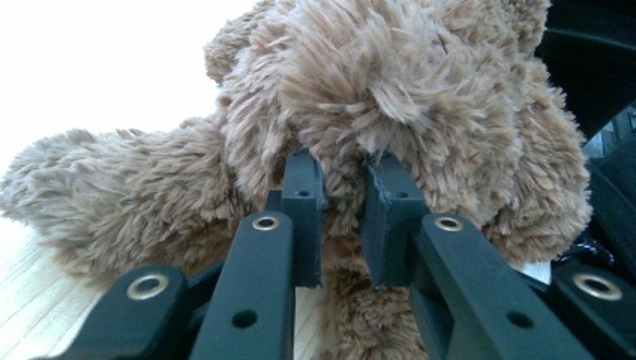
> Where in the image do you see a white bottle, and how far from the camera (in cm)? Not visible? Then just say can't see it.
can't see it
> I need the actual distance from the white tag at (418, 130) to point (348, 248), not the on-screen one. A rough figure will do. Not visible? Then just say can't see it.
can't see it
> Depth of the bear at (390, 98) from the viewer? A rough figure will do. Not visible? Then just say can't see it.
10 centimeters
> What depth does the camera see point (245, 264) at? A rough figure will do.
6 centimeters
